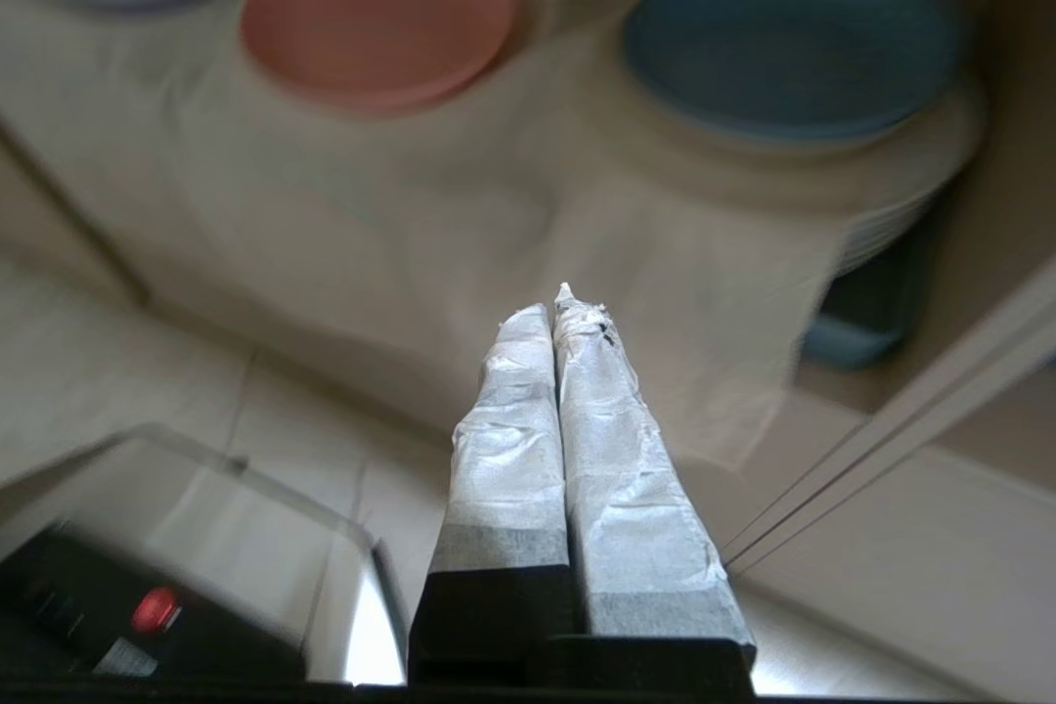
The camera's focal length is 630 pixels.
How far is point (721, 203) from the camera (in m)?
0.348
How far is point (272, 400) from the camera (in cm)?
85.5
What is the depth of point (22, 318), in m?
0.945
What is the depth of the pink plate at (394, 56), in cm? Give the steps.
True span: about 17.0 cm
Opposite edges: (253, 56), (494, 56)
Span in pixels = 494 - 253 = 241 px
Distance = focal length * true span / span in pixels = 630 * 17.0 / 241 = 44.4 cm
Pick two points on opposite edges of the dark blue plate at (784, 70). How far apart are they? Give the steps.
True span: about 17.7 cm
Opposite edges: (633, 70), (954, 70)
Span in pixels = 954 - 633 = 321 px
